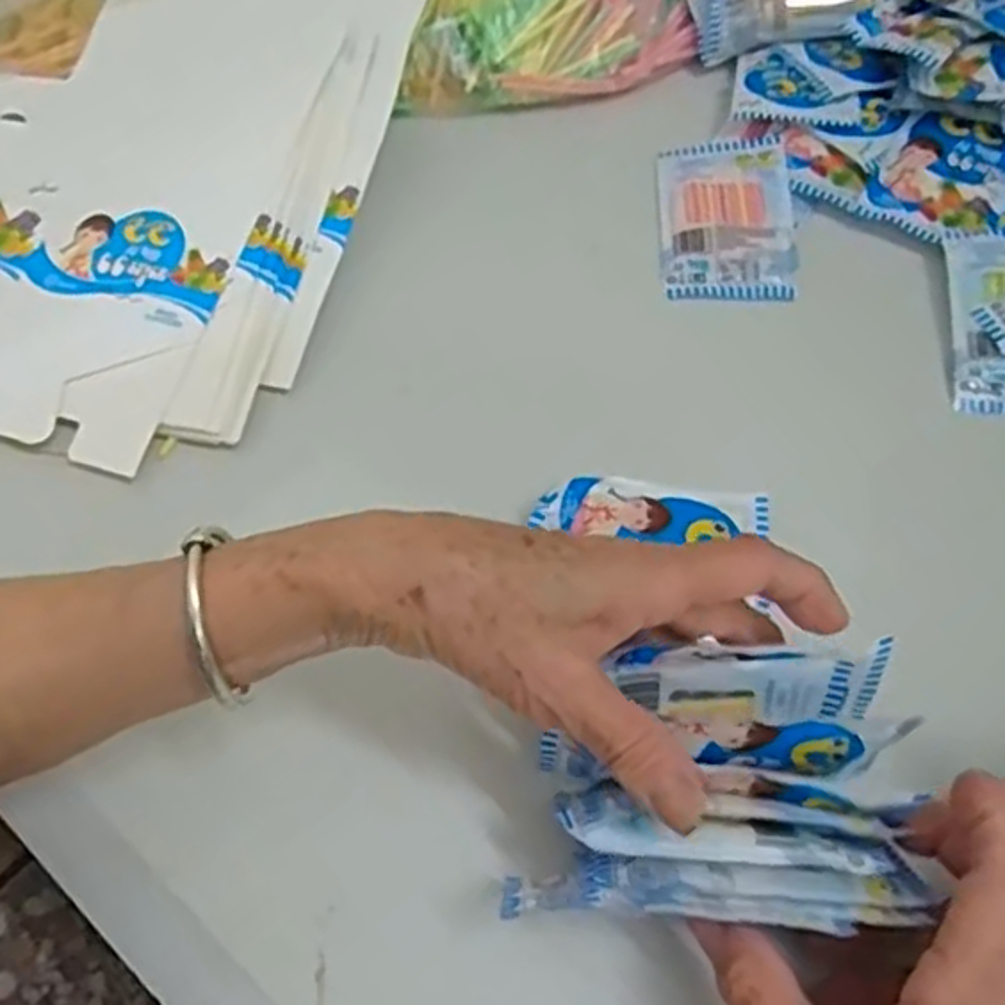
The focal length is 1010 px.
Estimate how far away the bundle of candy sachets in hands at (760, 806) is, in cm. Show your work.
Edges: (500, 904), (941, 901)
Physical span ~ 14.8 cm
Span in pixels = sqrt((941 - 500)**2 + (904 - 901)**2) = 441 px
Distance from the camera = focal length * physical span / span in pixels = 1010 * 14.8 / 441 = 33.9 cm
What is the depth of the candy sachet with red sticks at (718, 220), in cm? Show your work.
Edges: (726, 140), (726, 300)
Physical span ~ 8.2 cm
Span in pixels = 300 - 140 = 160 px
Distance from the camera = focal length * physical span / span in pixels = 1010 * 8.2 / 160 = 51.8 cm
